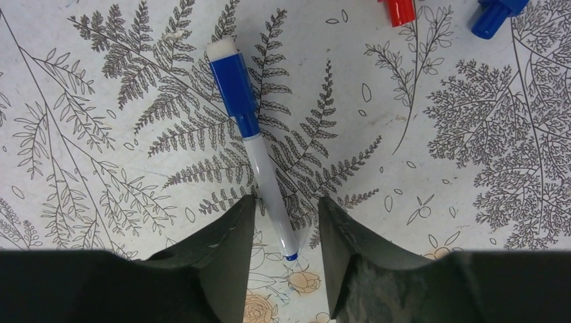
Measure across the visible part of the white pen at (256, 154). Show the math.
Real span: about 11.4 cm
Edge pixels: (219, 41), (292, 259)
Span in pixels = sqrt((292 - 219)^2 + (259 - 41)^2) = 230 px
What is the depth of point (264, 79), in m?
0.131
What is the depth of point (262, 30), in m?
0.123
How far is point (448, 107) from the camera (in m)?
0.135
